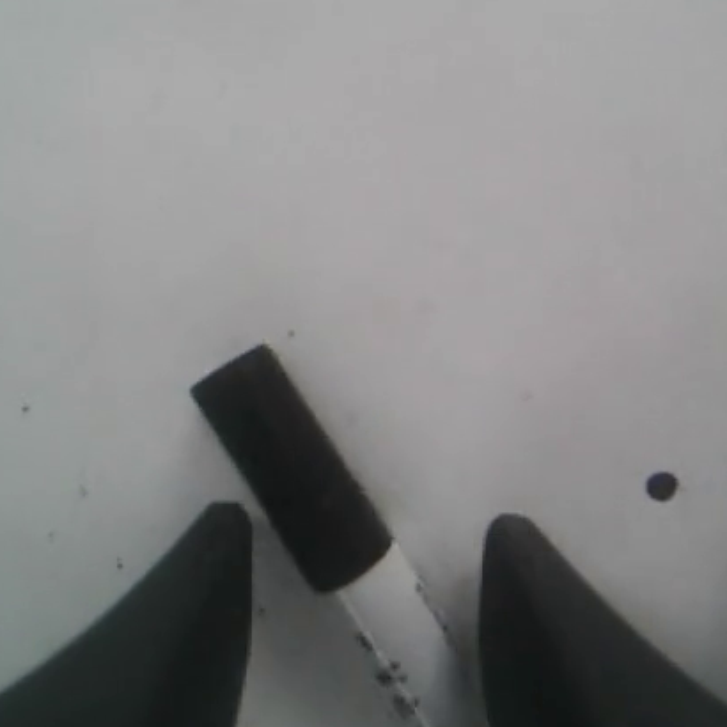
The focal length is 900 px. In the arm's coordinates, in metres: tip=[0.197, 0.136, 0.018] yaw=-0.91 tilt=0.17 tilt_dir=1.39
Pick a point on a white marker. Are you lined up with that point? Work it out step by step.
White marker: at (390, 639)
Going straight down, the gripper lands at: (367, 581)
Error right in the image ≈ 0.004 m
Error up in the image ≈ -0.008 m
Image right, in the arm's axes = (cos(yaw), sin(yaw)) = (cos(-0.91), sin(-0.91)) = (0.614, -0.790)
Image up, in the arm's axes = (-sin(yaw), cos(yaw)) = (0.790, 0.614)
Move = error right * image right + error up * image up = 0.004 * (0.614, -0.790) + (-0.008) * (0.790, 0.614) = (-0.004, -0.008) m
Goal = tip + move = (0.197, 0.136) + (-0.004, -0.008) = (0.193, 0.128) m
Distance to move = sqrt((-0.004)^2 + (-0.008)^2) = 0.009 m
Lined up (within 0.02 m)? 0.009 < 0.02, so yes
